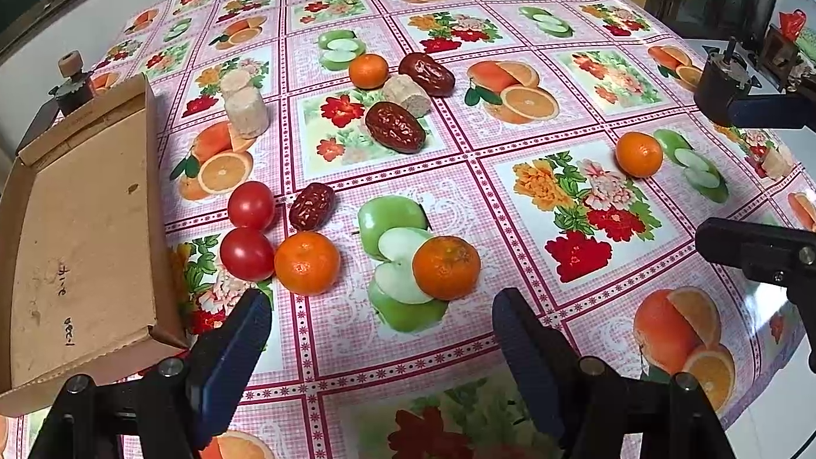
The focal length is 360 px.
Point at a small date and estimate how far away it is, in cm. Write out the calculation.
Pixel: (312, 205)
Edge pixels: (295, 198), (329, 216)
Size in pixels = sqrt((329 - 295)^2 + (216 - 198)^2) = 38 px
True size ≈ 2.3 cm
Distance from the camera = focal length * true size / size in pixels = 360 * 2.3 / 38 = 21.8 cm
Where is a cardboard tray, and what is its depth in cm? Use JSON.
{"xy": [72, 218], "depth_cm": 23.6}
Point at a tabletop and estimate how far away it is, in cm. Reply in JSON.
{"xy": [516, 142], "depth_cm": 24.4}
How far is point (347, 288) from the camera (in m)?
0.190
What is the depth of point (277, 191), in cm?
23.7
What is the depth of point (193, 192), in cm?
24.6
